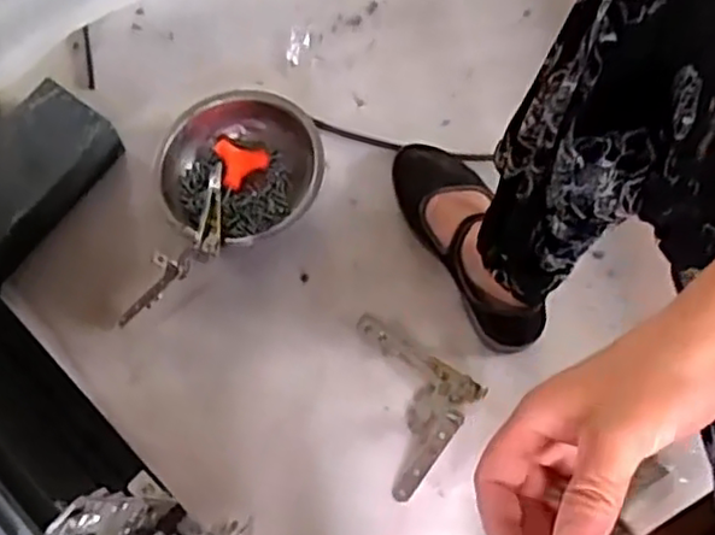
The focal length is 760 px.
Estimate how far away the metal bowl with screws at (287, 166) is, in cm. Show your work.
Edges: (157, 168), (324, 168)
Physical span ≈ 18.4 cm
Span in the image = 324 - 157 = 167 px
Depth = focal length · physical span / span in the image = 760 · 18.4 / 167 = 83.7 cm
